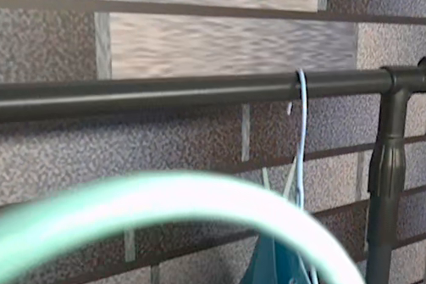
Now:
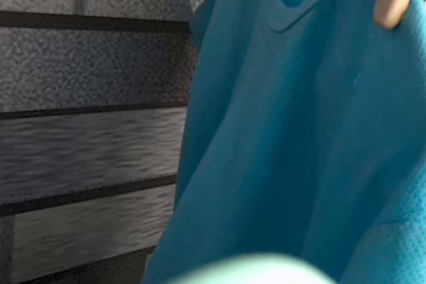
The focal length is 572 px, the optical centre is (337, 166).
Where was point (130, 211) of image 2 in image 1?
out of view
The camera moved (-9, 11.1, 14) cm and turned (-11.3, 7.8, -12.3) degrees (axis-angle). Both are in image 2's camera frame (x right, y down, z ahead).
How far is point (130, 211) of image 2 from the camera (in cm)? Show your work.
Same point in image 1: out of view, so can't triangulate
Depth ~ 66.1 cm
